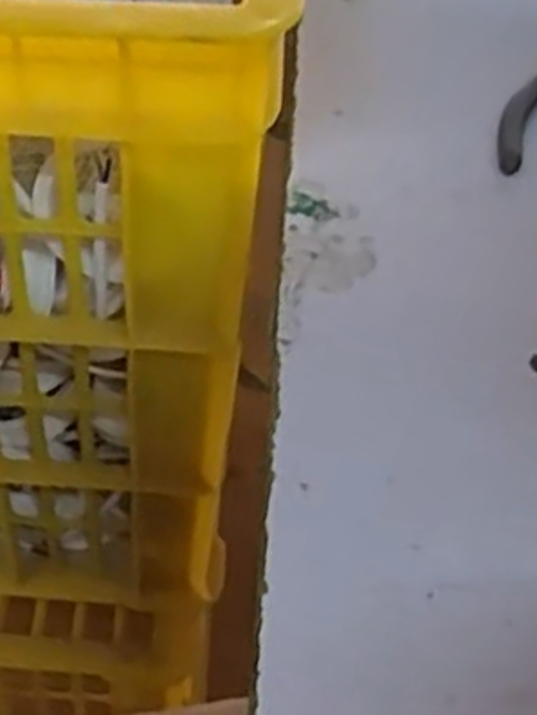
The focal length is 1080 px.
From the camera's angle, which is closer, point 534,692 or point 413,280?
point 534,692

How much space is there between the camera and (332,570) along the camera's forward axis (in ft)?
1.070

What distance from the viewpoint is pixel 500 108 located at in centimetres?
49.4

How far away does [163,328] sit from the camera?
1.704 ft

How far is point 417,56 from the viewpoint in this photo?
53.0 centimetres

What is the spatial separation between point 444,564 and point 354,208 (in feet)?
0.544

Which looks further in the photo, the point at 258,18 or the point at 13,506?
the point at 13,506

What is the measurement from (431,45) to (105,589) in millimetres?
392

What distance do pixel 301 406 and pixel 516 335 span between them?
0.084 metres

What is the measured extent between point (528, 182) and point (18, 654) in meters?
0.451

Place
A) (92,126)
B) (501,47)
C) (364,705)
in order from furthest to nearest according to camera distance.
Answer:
(501,47) > (92,126) > (364,705)

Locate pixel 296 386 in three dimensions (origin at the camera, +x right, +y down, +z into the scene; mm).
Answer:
(9, 10, 374)

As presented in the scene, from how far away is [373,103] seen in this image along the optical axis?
0.499m

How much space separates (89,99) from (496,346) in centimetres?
18.1

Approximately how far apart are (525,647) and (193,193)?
234mm

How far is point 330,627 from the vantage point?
1.024 feet

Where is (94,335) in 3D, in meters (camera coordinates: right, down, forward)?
(-0.085, -0.010, 0.524)

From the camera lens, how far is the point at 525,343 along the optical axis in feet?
1.293

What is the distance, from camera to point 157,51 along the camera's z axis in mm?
422

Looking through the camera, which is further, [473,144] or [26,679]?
[26,679]

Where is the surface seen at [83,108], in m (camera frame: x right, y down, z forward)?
(-0.073, -0.097, 0.430)

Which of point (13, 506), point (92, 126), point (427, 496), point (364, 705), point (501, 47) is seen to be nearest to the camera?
point (364, 705)

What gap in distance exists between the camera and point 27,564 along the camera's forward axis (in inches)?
27.86
